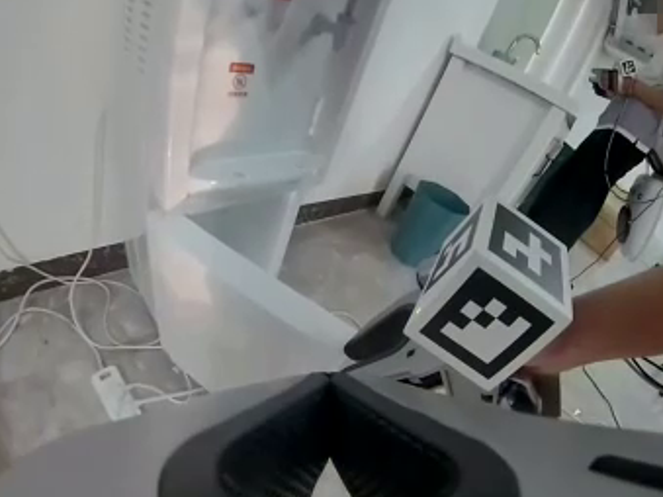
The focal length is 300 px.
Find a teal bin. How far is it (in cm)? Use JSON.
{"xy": [435, 210], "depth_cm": 99.0}
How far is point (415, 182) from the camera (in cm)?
124.0
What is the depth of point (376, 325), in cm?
27.1
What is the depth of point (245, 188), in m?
0.389
